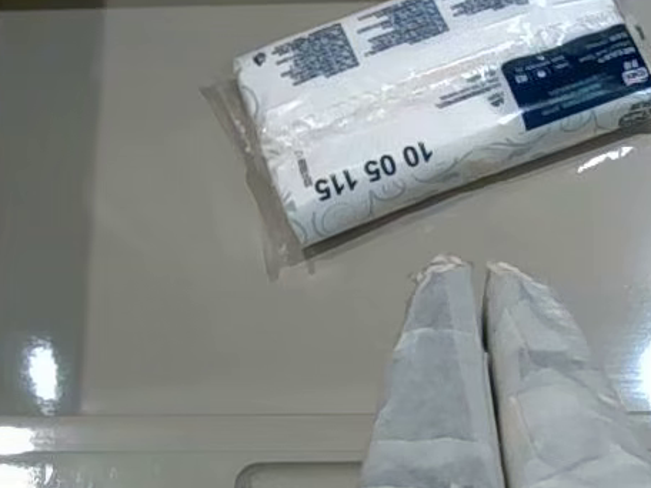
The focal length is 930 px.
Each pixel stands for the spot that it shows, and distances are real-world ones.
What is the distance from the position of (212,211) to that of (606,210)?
197mm

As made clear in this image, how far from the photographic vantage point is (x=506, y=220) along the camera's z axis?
1.517ft

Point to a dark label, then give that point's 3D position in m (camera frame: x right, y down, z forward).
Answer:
(580, 79), at (0.121, -0.077, 0.441)

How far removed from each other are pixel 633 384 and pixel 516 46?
169mm

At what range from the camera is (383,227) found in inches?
18.38

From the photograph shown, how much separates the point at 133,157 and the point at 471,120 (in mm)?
175

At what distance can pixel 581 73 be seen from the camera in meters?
0.44

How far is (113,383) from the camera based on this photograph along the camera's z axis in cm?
45.7

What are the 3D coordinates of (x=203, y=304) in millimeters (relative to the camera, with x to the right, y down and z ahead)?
(-59, 30, 464)

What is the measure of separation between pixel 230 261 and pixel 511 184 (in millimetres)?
146

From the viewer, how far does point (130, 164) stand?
0.49m

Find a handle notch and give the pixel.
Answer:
(293, 485)

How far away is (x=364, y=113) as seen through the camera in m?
0.44

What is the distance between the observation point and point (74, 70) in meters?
0.51

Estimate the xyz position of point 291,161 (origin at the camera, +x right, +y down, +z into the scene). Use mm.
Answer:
(-15, -37, 442)

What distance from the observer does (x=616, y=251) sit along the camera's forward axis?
453 millimetres
